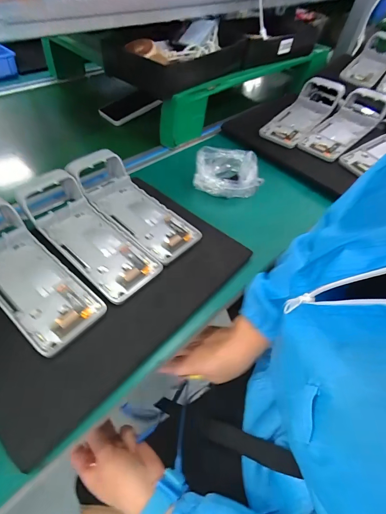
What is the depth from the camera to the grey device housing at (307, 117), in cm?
63.5
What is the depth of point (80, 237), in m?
0.354
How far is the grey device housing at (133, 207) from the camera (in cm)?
42.4
